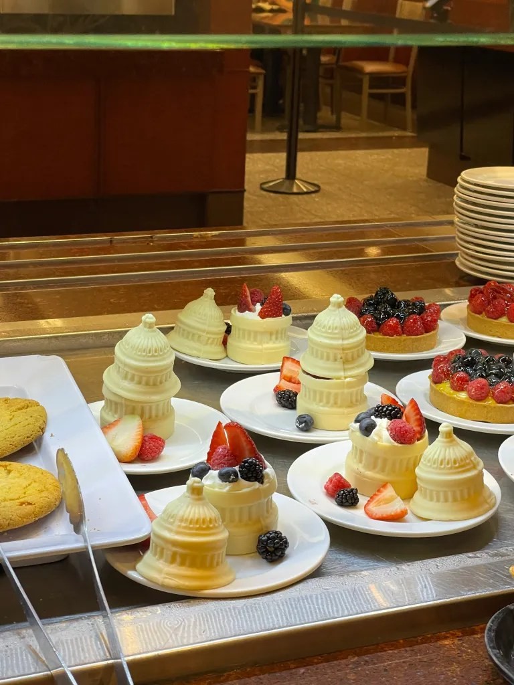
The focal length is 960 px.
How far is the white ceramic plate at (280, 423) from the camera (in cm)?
115.3
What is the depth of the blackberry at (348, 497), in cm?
93.7
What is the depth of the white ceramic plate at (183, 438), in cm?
105.4
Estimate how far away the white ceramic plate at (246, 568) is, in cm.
82.3
